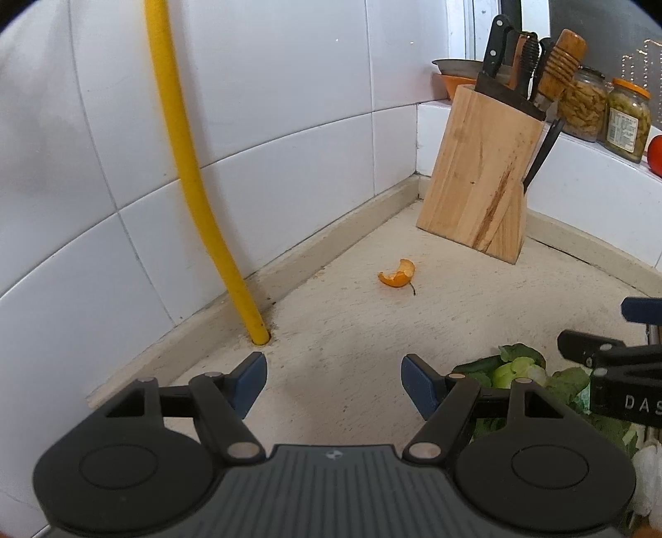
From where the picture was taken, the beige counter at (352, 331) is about 29.7 cm away.
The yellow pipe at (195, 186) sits 21.1 cm from the camera.
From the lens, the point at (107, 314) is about 20.2 cm away.
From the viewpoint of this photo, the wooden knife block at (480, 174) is 32.1 cm away.
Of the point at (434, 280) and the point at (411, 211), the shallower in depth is the point at (434, 280).
